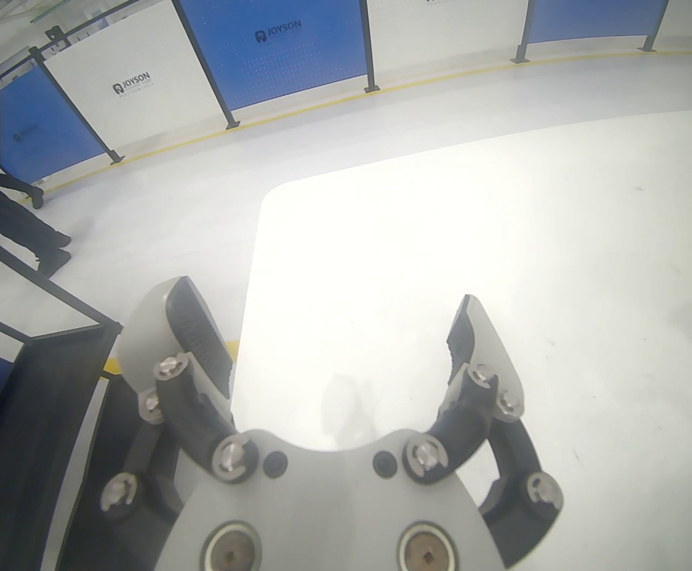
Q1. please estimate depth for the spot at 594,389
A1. 0.197 metres.

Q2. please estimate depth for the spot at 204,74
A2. 2.268 metres.

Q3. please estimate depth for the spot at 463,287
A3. 0.277 metres.

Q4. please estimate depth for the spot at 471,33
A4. 2.174 metres.

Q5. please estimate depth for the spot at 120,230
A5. 1.893 metres.

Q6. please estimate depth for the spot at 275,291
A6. 0.325 metres.

